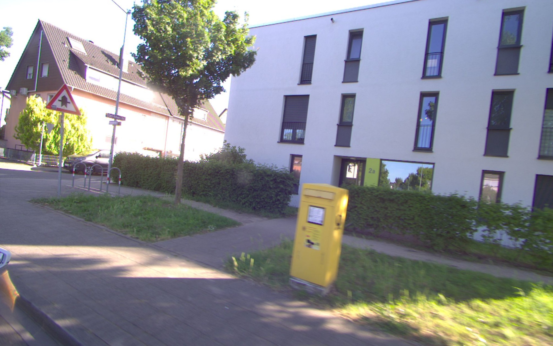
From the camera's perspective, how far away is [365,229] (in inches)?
320

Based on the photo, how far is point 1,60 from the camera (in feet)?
103

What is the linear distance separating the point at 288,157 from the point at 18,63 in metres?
32.2

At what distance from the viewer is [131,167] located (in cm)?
1380

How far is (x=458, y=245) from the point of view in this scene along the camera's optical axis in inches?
273

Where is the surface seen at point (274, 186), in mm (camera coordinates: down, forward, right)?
(195, 9392, -90)

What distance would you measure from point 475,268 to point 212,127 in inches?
1511

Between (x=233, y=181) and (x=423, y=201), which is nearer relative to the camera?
(x=423, y=201)

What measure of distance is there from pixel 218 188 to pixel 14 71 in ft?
106

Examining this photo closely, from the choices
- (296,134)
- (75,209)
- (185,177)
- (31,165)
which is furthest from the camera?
(31,165)

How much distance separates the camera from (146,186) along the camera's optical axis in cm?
1338

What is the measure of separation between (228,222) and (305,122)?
829 centimetres

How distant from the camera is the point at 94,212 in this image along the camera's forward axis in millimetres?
6645

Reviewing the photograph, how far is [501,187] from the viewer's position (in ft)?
33.6

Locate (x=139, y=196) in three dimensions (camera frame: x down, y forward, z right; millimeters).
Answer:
(513, 9507, -4619)

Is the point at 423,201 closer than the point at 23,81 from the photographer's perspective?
Yes

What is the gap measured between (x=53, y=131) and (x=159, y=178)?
44.2ft

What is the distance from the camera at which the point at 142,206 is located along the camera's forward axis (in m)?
8.32

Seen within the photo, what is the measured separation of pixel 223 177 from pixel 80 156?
1396 centimetres

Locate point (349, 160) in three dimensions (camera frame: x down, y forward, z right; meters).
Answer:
(-0.97, 14.00, 3.52)

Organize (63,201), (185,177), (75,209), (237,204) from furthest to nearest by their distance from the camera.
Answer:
(185,177) → (237,204) → (63,201) → (75,209)

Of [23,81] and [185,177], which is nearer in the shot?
[185,177]

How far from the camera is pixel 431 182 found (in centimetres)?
1134
